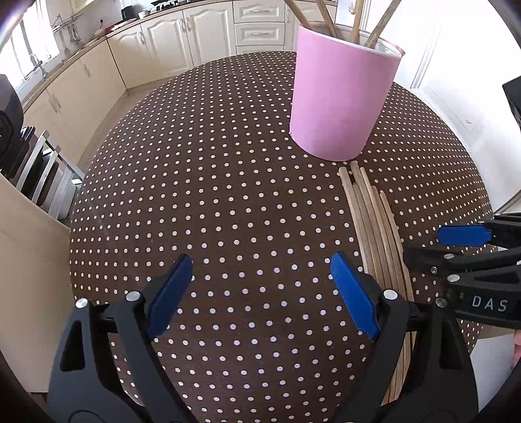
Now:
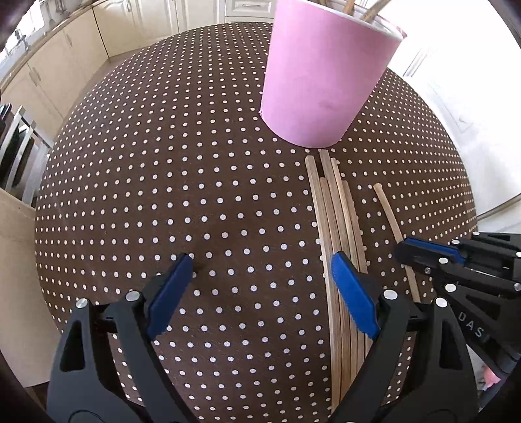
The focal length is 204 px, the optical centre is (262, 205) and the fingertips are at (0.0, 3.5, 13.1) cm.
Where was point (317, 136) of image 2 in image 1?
[340, 150]
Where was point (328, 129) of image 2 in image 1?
[349, 143]
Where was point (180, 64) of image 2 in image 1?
[211, 93]
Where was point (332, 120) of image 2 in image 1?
[352, 134]
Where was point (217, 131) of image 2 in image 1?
[254, 150]
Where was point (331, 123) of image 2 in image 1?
[352, 137]
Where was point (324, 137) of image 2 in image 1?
[347, 150]
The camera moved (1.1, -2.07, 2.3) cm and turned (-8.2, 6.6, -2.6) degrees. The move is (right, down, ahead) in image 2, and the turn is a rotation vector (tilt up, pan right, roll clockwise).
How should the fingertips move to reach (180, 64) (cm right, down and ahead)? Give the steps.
Same point in image 1: (211, 93)
Lens distortion: too large to triangulate
Depth ~ 19.7 cm
Right of the camera ~ -10.4 cm
Down from the camera ~ -17.8 cm
From the fingertips = (right, down, depth) - fingertips = (-10.4, -17.8, 19.7) - (0.0, 3.5, 13.1) = (-10.4, -21.3, 6.6) cm
If I closed now, would that point be between the fingertips? no
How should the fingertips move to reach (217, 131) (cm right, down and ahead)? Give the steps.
Same point in image 1: (254, 150)
Lens distortion: too large to triangulate
Depth ~ 16.6 cm
Right of the camera ~ -3.9 cm
Down from the camera ~ -6.4 cm
From the fingertips = (right, down, depth) - fingertips = (-3.9, -6.4, 16.6) - (0.0, 3.5, 13.1) = (-3.9, -9.9, 3.5) cm
If I closed now, would that point be between the fingertips? no
